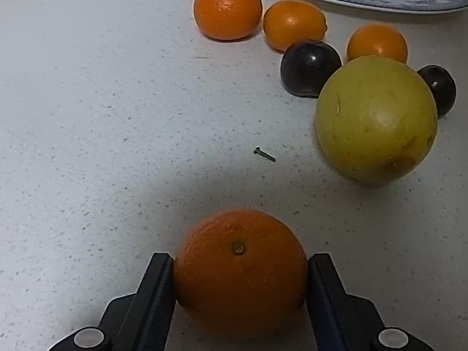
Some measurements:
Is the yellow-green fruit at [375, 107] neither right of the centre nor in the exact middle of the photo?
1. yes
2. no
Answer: 2
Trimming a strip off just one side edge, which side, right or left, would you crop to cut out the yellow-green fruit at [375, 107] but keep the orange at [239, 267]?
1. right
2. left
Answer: 1
